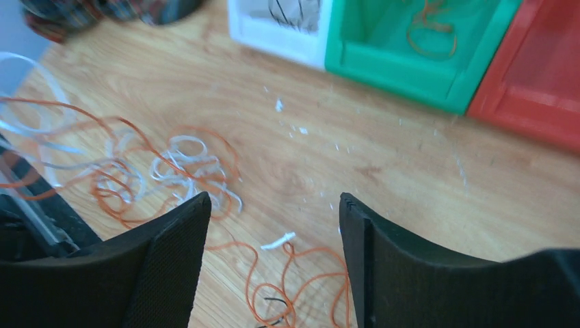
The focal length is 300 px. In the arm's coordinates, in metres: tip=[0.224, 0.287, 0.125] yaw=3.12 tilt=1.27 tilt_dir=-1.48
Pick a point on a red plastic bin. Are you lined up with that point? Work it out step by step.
Red plastic bin: at (526, 100)
Going straight down, the gripper lands at: (325, 232)
Offset right in the picture ~ 0.147 m
Offset up in the picture ~ 0.069 m
Picture right, in the arm's axes = (cos(yaw), sin(yaw)) = (cos(3.12), sin(3.12)) = (-1.000, 0.022)
Picture up, in the arm's axes = (-sin(yaw), cos(yaw)) = (-0.022, -1.000)
Move = offset right * picture right + offset up * picture up = 0.147 * (-1.000, 0.022) + 0.069 * (-0.022, -1.000) = (-0.149, -0.066) m
Goal = tip + move = (0.224, 0.287) + (-0.149, -0.066) = (0.075, 0.221) m
Length of the move = sqrt((-0.149)**2 + (-0.066)**2) = 0.163 m
Lined up (within 0.02 m)? 0.163 >= 0.02, so no
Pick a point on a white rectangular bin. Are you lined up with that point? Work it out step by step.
White rectangular bin: at (278, 26)
Going straight down, the gripper lands at: (325, 232)
Offset right in the picture ~ -0.025 m
Offset up in the picture ~ 0.188 m
Picture right, in the arm's axes = (cos(yaw), sin(yaw)) = (cos(3.12), sin(3.12)) = (-1.000, 0.022)
Picture up, in the arm's axes = (-sin(yaw), cos(yaw)) = (-0.022, -1.000)
Move = offset right * picture right + offset up * picture up = -0.025 * (-1.000, 0.022) + 0.188 * (-0.022, -1.000) = (0.021, -0.189) m
Goal = tip + move = (0.224, 0.287) + (0.021, -0.189) = (0.245, 0.098) m
Length of the move = sqrt(0.021**2 + (-0.189)**2) = 0.190 m
Lined up (within 0.02 m)? 0.190 >= 0.02, so no
